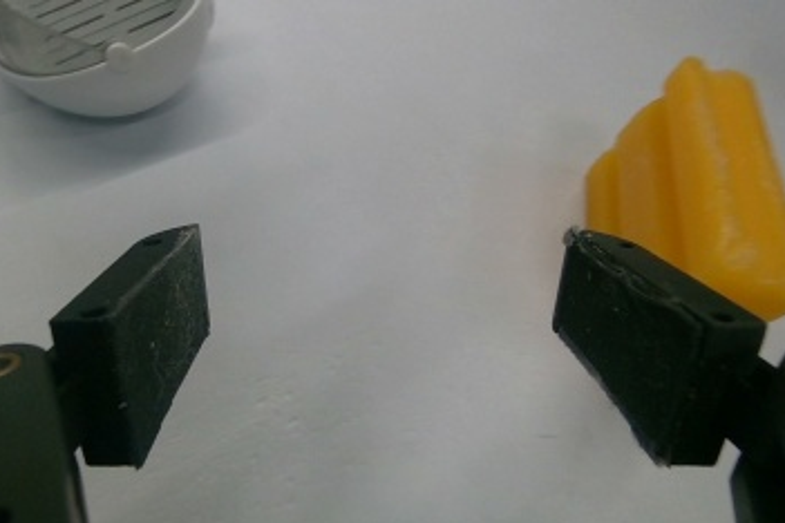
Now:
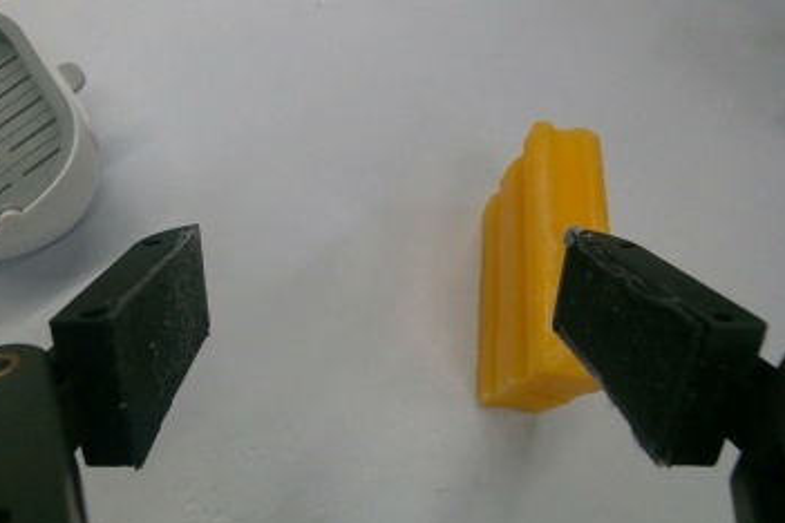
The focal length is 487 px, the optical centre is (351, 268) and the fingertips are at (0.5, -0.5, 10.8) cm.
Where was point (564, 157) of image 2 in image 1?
[716, 97]
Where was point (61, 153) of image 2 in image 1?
[175, 14]
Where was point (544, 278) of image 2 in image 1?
[716, 215]
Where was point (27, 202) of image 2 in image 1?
[136, 44]
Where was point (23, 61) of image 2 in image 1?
out of view
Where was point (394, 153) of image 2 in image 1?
[498, 105]
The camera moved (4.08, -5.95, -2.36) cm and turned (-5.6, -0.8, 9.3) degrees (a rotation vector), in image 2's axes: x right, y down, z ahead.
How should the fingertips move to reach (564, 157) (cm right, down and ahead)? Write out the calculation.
Same point in image 1: (716, 97)
Lens distortion: small
With the camera's turn undone = (716, 97) rotated by (5.6, 0.8, -9.3) degrees = (706, -22)
Disparity in y = -22 - 157 = -179 px
Pixels from centre = -22 - 268 = -290 px
Depth = (focal length * move down - pixels from centre * move ahead) / disparity = (487 * (-5.95) - (-290) * (-2.36)) / (-179) = (-2897.65 - 684.4) / (-179) = -3582.05 / (-179) = 20.0 cm
Right of the camera = (x - centre x) * depth / focal length = (564 - 351) * 20.0 / 487 = 8.7 cm
Down from the camera = (y - centre y) * depth / focal length = (157 - 268) * 20.0 / 487 = -4.6 cm
Offset = (right, down, depth) - fingertips = (8.7, -4.6, 20.0) - (0.5, -0.5, 10.8) = (8.2, -4.1, 9.2) cm
Would closing now pinch that exact spot? no
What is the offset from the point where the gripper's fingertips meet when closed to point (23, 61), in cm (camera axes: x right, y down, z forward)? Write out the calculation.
Same point in image 1: out of view, so can't triangulate
Depth ≈ 22.6 cm
Right of the camera ≈ -15.4 cm
Down from the camera ≈ -9.7 cm
Offset = (right, down, depth) - fingertips = (-15.4, -9.7, 22.6) - (0.5, -0.5, 10.8) = (-15.9, -9.2, 11.8) cm
Would closing now pinch that exact spot? no
